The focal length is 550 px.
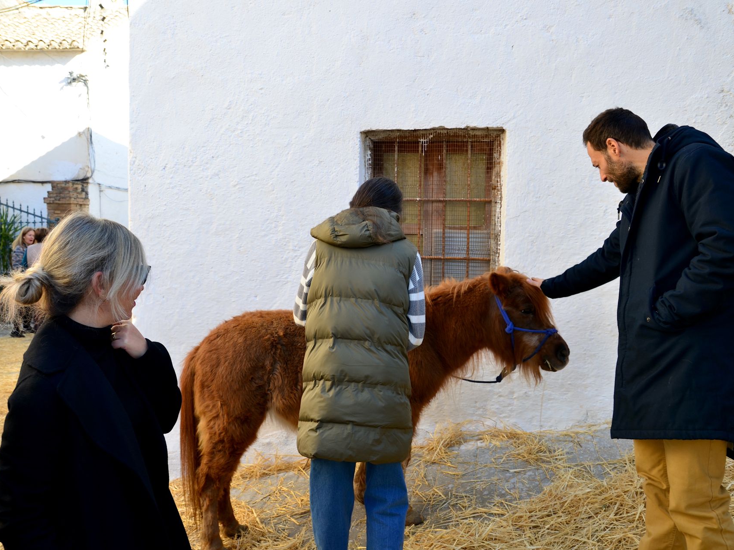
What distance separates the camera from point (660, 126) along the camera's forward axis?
4452mm

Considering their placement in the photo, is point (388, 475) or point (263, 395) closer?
point (388, 475)

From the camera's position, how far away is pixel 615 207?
455 cm

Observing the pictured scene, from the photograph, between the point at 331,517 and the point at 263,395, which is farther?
the point at 263,395

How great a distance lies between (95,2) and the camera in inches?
752

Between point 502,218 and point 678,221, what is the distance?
2.41 meters

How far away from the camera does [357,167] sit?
468 cm

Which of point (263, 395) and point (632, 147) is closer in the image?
point (632, 147)

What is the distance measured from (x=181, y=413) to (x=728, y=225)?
3386 millimetres

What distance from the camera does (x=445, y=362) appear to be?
3.74m

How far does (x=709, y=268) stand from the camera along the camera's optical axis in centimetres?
209

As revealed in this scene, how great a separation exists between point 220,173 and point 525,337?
9.55ft

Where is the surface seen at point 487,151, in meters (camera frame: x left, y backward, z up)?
(-1.06, -4.86, 1.09)

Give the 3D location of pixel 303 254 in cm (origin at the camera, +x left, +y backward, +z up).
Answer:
(55, -475, 18)

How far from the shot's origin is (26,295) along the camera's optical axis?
1511mm

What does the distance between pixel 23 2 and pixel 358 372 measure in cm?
2446

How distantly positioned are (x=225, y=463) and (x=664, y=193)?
9.36ft

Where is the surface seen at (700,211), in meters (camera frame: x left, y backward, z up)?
(-1.30, -2.15, 0.25)

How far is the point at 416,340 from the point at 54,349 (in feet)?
5.19

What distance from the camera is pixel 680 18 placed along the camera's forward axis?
439 centimetres

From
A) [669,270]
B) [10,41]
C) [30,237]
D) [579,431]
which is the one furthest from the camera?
[10,41]

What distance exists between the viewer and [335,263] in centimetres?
246

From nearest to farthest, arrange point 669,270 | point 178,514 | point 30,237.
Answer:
point 178,514 → point 669,270 → point 30,237
